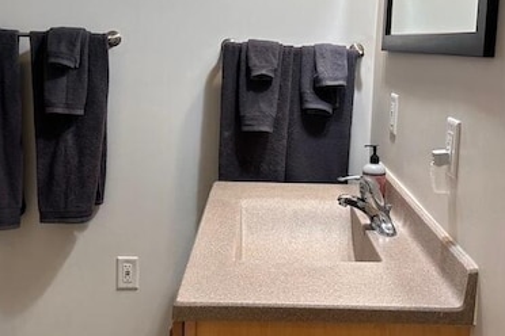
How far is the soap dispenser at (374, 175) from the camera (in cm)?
156.9
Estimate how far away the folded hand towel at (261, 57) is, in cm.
180.3
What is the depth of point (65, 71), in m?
1.764
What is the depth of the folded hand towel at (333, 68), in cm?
182.5
